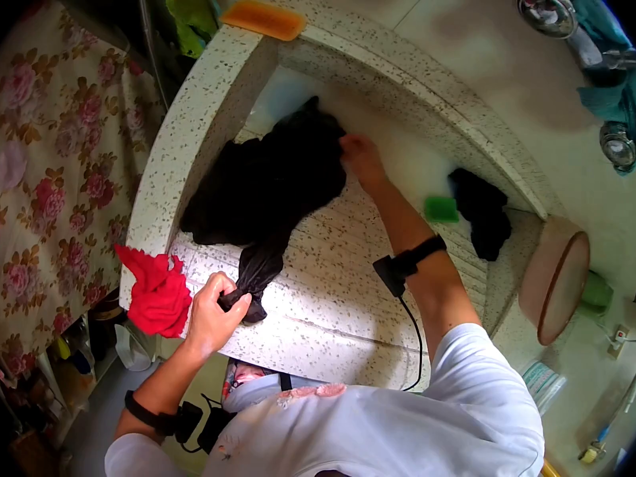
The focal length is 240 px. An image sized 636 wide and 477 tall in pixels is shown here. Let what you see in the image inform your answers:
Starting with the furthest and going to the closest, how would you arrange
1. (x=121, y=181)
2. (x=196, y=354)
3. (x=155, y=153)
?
(x=121, y=181), (x=155, y=153), (x=196, y=354)

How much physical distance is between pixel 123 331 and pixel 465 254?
1.515 metres

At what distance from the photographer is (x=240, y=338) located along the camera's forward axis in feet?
1.223

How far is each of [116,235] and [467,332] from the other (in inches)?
26.46

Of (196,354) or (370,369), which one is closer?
(196,354)

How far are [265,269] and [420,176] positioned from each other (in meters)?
0.436

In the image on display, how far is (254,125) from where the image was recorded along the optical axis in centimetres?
47.7

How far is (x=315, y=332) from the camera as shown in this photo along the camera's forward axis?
39.5cm

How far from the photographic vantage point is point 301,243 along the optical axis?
445 mm

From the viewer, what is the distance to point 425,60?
0.265m

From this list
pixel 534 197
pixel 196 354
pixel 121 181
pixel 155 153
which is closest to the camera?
pixel 196 354

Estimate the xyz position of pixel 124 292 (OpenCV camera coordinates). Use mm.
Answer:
(-336, 92, 316)

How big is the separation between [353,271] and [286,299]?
0.461 ft

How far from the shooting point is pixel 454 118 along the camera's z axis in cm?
34.9

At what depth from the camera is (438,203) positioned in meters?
0.557

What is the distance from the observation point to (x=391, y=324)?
1.499ft

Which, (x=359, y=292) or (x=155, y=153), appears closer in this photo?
(x=155, y=153)

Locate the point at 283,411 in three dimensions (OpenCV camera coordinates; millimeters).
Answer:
(-42, 212, 242)

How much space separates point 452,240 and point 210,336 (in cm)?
63.0

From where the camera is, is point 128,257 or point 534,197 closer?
point 128,257

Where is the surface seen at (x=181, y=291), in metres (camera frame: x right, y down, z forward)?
(-0.206, 0.080, 0.322)

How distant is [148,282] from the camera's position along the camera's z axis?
30.8 centimetres

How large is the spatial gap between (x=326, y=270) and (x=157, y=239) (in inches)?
11.72
